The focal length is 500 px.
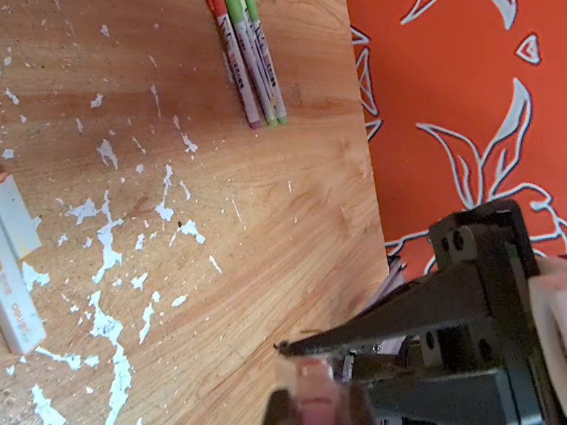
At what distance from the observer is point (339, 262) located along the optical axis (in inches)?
24.73

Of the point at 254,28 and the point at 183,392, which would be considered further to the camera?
the point at 254,28

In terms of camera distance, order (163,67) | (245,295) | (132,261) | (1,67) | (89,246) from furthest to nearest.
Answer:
(245,295) > (163,67) > (132,261) > (89,246) > (1,67)

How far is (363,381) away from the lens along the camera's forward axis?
201 millimetres

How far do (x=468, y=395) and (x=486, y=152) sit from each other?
663 mm

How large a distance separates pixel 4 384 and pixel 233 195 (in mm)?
216

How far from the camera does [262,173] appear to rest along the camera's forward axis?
472 millimetres

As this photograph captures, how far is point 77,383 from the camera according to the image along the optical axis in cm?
28.6

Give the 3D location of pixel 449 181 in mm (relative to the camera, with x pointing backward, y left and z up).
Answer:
(-817, -279, 51)

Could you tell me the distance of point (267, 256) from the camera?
1.549 ft

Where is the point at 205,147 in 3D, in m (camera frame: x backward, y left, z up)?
(-0.397, 0.060, 0.050)

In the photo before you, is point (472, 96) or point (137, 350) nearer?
point (137, 350)

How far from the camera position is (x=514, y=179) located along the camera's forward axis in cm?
77.1

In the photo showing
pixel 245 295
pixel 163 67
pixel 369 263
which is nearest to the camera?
pixel 163 67

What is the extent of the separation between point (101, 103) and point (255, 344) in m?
0.233

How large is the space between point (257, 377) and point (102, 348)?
173 mm

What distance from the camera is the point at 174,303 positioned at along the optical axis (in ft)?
1.169

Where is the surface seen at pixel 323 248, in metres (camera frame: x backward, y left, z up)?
(-0.585, -0.048, -0.035)

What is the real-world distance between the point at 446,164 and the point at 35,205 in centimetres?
68.2

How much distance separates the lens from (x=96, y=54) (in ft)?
0.991

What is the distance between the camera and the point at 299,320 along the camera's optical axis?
0.520 meters

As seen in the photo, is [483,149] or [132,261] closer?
[132,261]

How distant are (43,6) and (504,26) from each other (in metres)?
0.679
